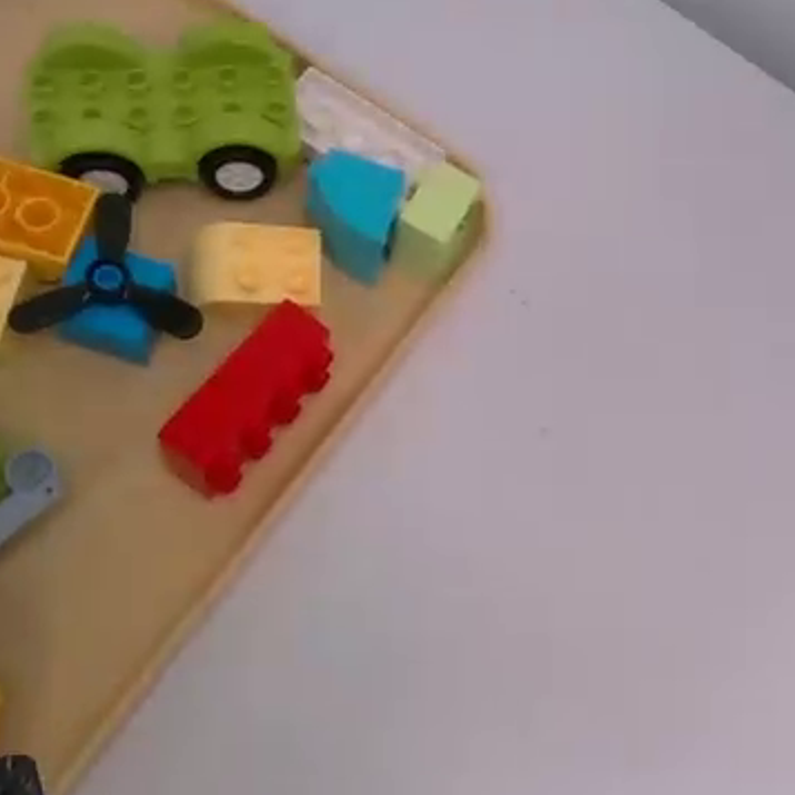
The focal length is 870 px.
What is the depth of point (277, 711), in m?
0.283
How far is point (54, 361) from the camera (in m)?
0.301
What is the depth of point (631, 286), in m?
0.362
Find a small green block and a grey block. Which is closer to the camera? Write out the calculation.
Small green block: pixel (433, 230), depth ≈ 31.2 cm
Grey block: pixel (32, 475), depth ≈ 25.8 cm
Compare the depths: 25.8 < 31.2
Closer: grey block
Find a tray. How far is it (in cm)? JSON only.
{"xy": [76, 617], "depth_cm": 27.7}
